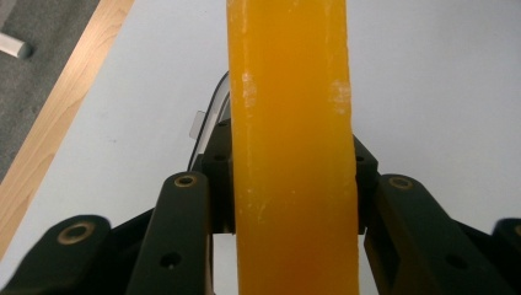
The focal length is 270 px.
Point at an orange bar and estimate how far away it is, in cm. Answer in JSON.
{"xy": [294, 150], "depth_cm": 7.5}
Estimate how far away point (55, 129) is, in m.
0.30
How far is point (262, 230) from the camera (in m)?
0.07
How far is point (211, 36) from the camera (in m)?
0.28
